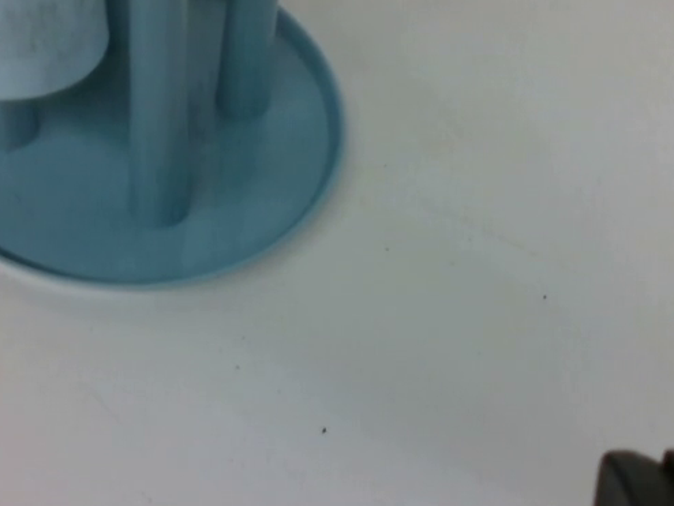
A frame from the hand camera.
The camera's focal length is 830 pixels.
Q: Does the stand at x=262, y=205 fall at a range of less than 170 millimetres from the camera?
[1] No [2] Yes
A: [1] No
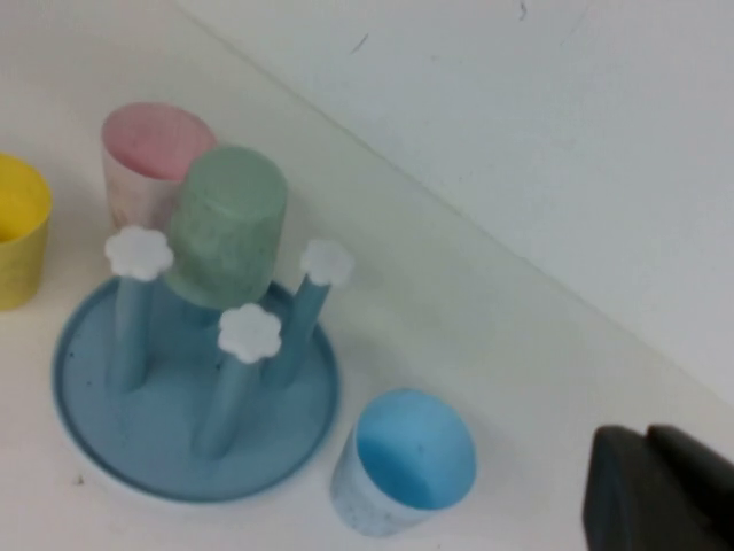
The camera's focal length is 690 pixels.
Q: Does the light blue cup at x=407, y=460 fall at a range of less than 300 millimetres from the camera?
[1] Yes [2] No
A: [2] No
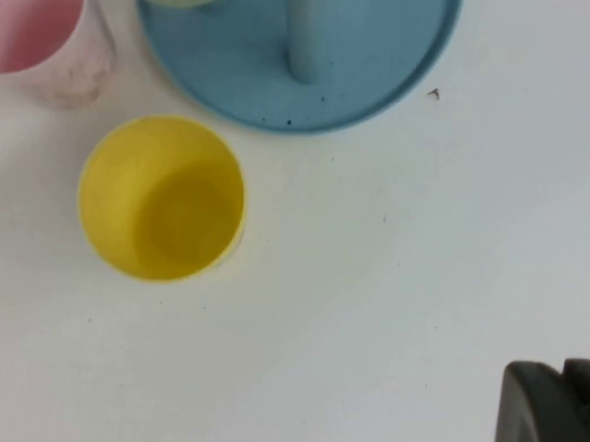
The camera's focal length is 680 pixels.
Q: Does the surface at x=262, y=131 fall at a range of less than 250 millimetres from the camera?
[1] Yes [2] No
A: [2] No
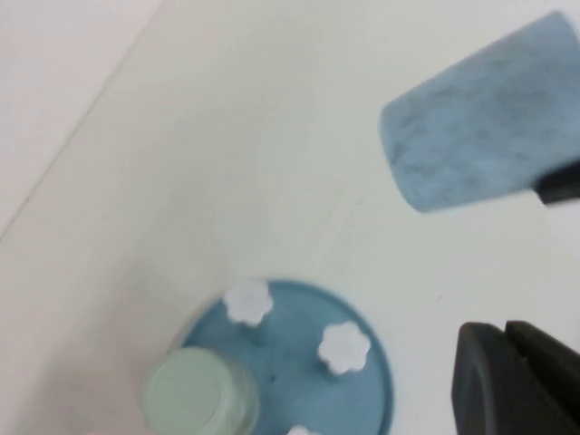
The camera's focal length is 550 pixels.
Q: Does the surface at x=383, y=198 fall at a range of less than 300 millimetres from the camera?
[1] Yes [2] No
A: [2] No
